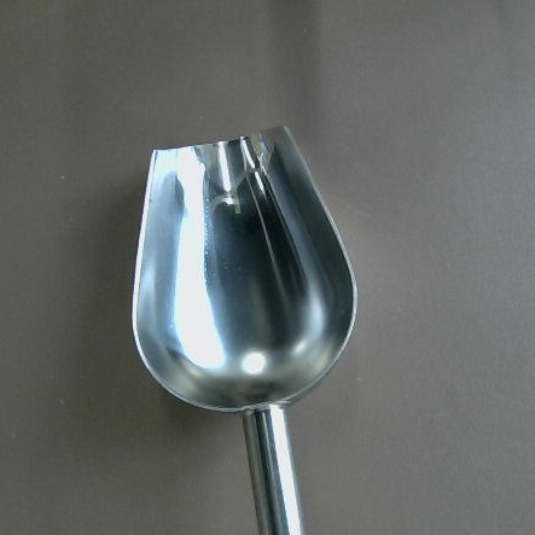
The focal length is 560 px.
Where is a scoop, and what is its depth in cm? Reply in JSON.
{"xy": [244, 295], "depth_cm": 25.7}
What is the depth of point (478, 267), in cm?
27.7
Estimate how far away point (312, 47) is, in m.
0.31
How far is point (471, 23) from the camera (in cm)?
30.3
